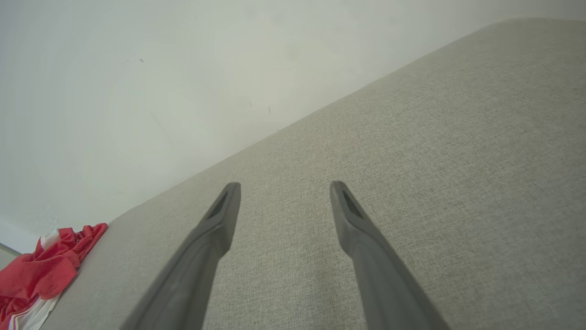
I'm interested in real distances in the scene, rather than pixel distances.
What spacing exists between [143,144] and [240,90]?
1.068ft

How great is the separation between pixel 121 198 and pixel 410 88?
0.880 m

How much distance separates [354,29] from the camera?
0.452 metres

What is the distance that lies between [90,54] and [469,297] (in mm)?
748

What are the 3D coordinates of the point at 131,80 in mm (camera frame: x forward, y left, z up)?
(514, 384, 238)

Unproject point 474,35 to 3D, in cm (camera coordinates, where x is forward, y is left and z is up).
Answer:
(33.8, -28.1, 22.9)

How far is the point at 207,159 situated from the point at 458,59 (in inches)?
23.38

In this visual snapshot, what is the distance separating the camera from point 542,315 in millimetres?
104

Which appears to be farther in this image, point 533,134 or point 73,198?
point 73,198

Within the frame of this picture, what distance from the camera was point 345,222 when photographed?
87 mm

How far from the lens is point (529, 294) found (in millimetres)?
111

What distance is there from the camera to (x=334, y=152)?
266 millimetres

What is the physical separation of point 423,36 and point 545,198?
46.2 cm

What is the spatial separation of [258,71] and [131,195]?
590 millimetres

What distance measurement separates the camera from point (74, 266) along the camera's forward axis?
42.1cm

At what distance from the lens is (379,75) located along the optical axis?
50.3cm

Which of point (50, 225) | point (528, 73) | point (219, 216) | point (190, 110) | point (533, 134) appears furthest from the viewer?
point (50, 225)

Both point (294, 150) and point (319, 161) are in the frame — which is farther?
point (294, 150)

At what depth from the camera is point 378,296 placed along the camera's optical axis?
0.063 metres

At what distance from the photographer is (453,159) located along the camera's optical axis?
18.3 cm

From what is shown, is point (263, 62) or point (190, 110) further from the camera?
point (190, 110)

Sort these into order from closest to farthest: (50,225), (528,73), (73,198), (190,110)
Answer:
1. (528,73)
2. (190,110)
3. (73,198)
4. (50,225)

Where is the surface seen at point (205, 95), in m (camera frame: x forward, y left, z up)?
(0.534, 0.214, 0.208)
